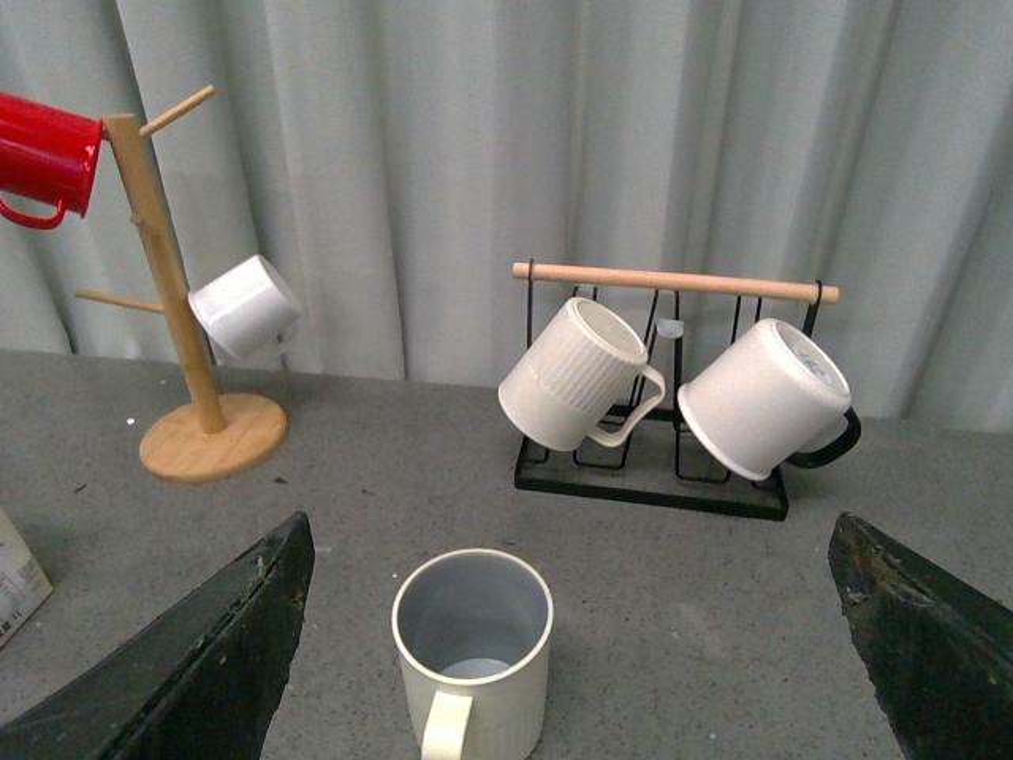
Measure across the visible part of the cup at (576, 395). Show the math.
Actual span ≈ 11.2 cm
Opposite edges: (539, 442), (631, 329)
Apparent span = √((631 - 539)² + (442 - 329)²) = 146 px
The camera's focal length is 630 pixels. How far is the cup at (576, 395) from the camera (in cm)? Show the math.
Depth = focal length · actual span / apparent span = 630 · 11.2 / 146 = 48.3 cm
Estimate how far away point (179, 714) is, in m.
0.065
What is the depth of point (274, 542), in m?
0.087
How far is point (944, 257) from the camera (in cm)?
55.6
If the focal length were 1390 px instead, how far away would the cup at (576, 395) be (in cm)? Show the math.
Depth = focal length · actual span / apparent span = 1390 · 11.2 / 146 = 106.6 cm
